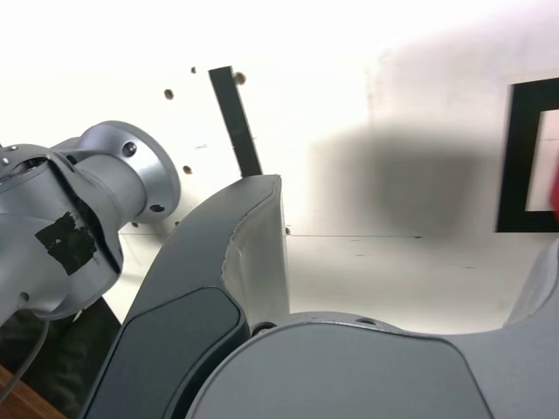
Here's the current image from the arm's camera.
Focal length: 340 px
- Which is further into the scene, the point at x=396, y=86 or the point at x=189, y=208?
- Ranking the point at x=396, y=86 and the point at x=189, y=208 by depth, the farther comes out as the point at x=189, y=208.
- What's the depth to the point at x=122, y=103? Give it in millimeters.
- Measured from the camera, the point at x=122, y=103 is 288mm away.
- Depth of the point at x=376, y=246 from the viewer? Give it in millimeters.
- The camera is separated from the point at x=376, y=246 by 289mm.
